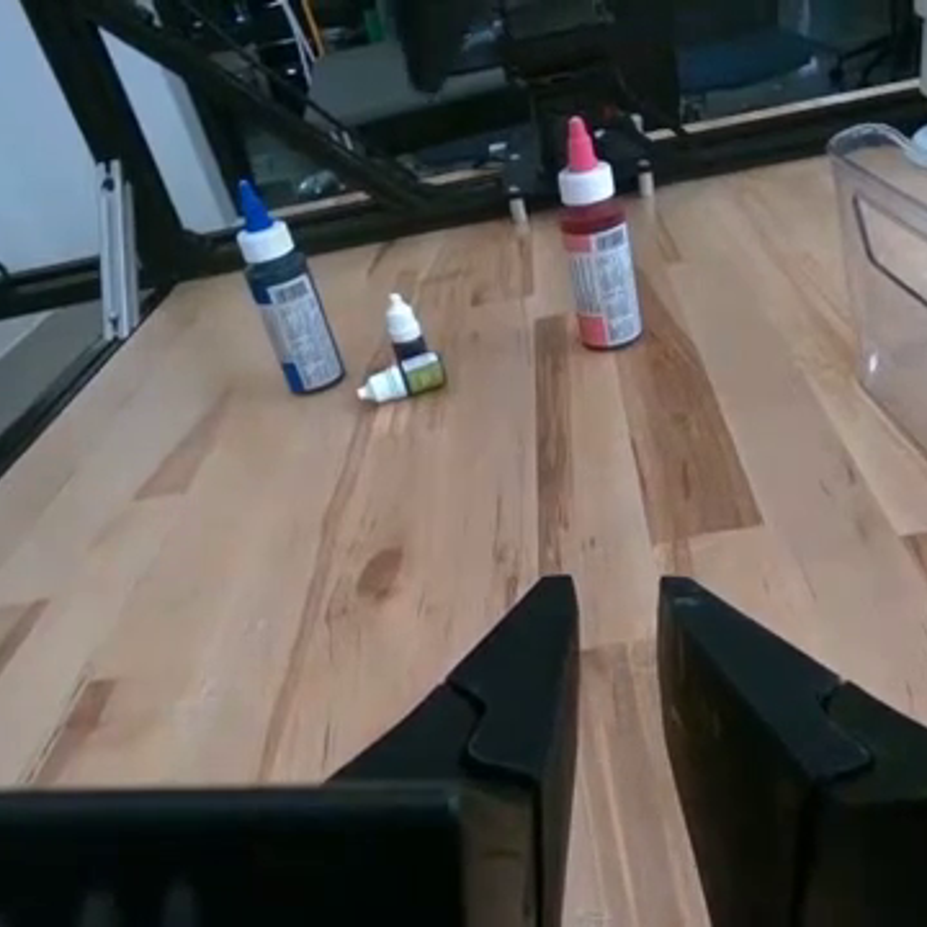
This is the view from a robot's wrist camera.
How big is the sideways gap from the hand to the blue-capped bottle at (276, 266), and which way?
15.3 centimetres left
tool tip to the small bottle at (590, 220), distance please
35.0 centimetres
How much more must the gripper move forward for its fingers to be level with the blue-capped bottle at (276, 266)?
36.8 centimetres
